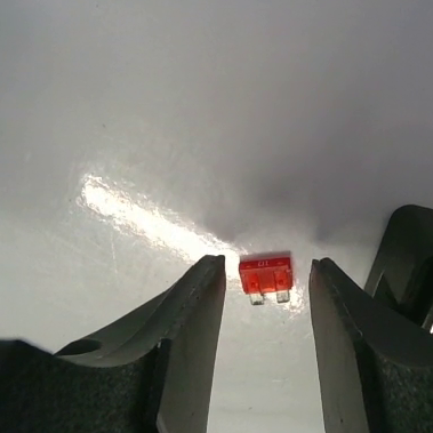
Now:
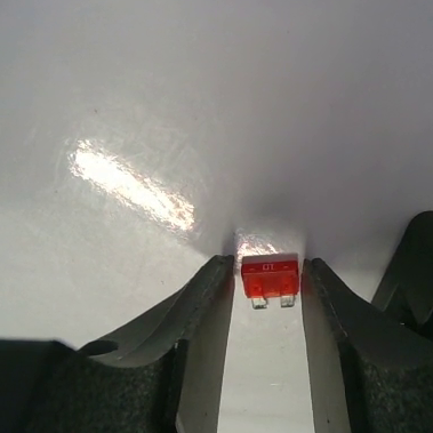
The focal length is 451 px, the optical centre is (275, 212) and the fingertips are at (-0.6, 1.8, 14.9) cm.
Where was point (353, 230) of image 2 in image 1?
[340, 225]
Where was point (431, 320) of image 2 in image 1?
[415, 304]
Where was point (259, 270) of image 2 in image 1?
[255, 266]
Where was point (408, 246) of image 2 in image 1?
[390, 237]
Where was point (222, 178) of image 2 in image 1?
[218, 183]
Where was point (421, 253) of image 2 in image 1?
[400, 241]
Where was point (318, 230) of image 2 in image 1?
[308, 227]
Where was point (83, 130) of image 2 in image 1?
[93, 143]
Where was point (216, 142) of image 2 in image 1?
[211, 149]
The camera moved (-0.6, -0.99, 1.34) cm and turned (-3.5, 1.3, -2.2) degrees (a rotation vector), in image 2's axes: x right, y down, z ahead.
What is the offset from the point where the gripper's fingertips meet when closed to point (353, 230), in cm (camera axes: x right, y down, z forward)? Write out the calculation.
Match in image 1: (340, 225)
Lens distortion: small
With the camera's turn undone = (340, 225) rotated by (3.5, -1.3, 2.2) degrees = (330, 200)
Disparity in y = 200 - 230 = -30 px
Pixels from centre = 200 - 212 = -12 px
Depth = (focal length × move down - pixels from centre × move ahead) / disparity = (451 × (-0.99) - (-12) × 1.34) / (-30) = (-446.49 - (-16.08)) / (-30) = -430.41 / (-30) = 14.3 cm
Right of the camera = (x - centre x) × depth / focal length = (353 - 275) × 14.3 / 451 = 2.5 cm
Down from the camera = (y - centre y) × depth / focal length = (230 - 212) × 14.3 / 451 = 0.6 cm
From the fingertips = (right, down, depth) - fingertips = (2.5, 0.6, 14.3) - (-0.6, 1.8, 14.9) = (3.1, -1.2, -0.6) cm
Is that point where the fingertips would close? maybe
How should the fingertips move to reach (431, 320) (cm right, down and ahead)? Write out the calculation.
Match in image 1: (415, 304)
Lens distortion: small
With the camera's turn undone = (415, 304) rotated by (3.5, -1.3, 2.2) degrees = (399, 280)
Disparity in y = 280 - 320 = -40 px
Pixels from centre = 280 - 212 = 68 px
Depth = (focal length × move down - pixels from centre × move ahead) / disparity = (451 × (-0.99) - 68 × 1.34) / (-40) = (-446.49 - 91.12) / (-40) = -537.61 / (-40) = 13.4 cm
Right of the camera = (x - centre x) × depth / focal length = (431 - 275) × 13.4 / 451 = 4.6 cm
Down from the camera = (y - centre y) × depth / focal length = (320 - 212) × 13.4 / 451 = 3.2 cm
From the fingertips = (right, down, depth) - fingertips = (4.6, 3.2, 13.4) - (-0.6, 1.8, 14.9) = (5.2, 1.4, -1.5) cm
Is that point where the fingertips would close? no
